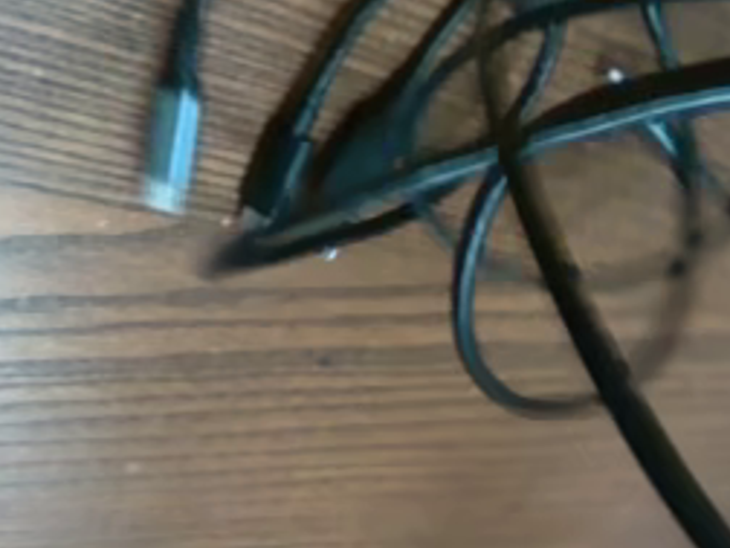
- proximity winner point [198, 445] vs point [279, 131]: point [279, 131]
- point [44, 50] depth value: 19.1 cm
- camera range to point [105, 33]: 19.6 cm
